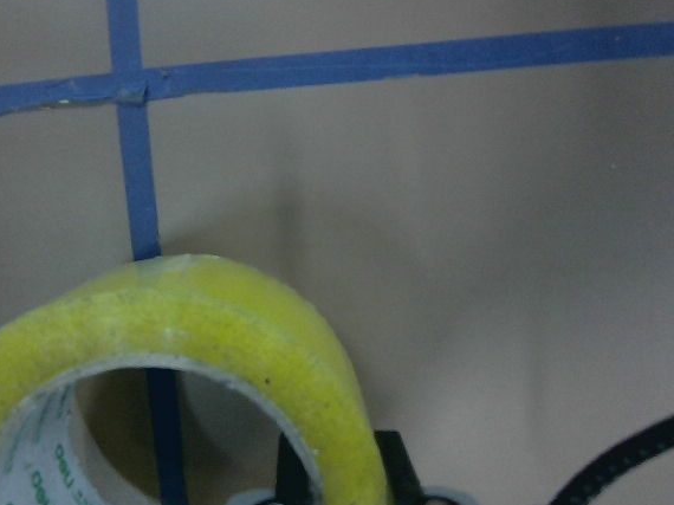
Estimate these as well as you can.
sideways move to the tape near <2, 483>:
0.086 metres to the left
